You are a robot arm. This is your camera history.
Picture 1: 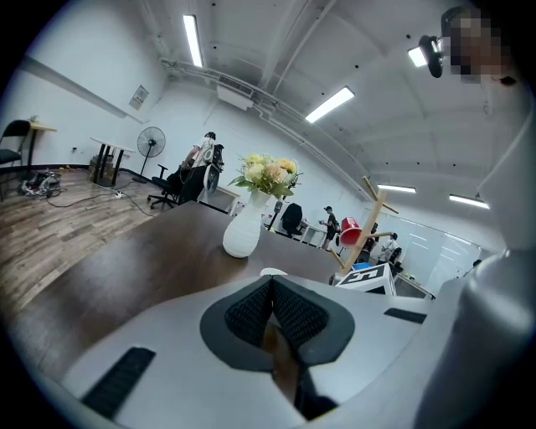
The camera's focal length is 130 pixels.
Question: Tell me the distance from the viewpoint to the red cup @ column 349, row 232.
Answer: 0.296 m.

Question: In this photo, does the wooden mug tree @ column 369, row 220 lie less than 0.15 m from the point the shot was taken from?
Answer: No.

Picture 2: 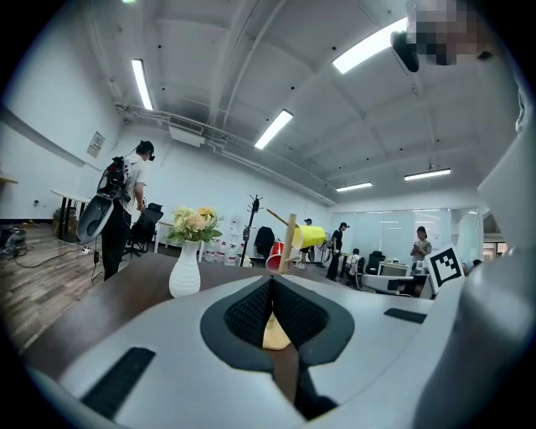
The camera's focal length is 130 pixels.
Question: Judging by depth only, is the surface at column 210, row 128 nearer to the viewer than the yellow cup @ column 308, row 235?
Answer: No.

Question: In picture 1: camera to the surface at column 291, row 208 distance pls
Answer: 3.532 m.

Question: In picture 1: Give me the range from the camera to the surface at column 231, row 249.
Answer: 0.327 m.

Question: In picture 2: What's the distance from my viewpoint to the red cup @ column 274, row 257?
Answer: 0.332 m.

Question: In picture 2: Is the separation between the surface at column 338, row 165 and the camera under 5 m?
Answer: Yes.

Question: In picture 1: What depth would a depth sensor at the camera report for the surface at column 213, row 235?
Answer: 0.406 m.

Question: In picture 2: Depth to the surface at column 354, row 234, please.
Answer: 3.940 m.

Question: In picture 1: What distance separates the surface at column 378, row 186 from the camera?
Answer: 3.004 m.

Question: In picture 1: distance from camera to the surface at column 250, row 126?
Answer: 2.972 m.

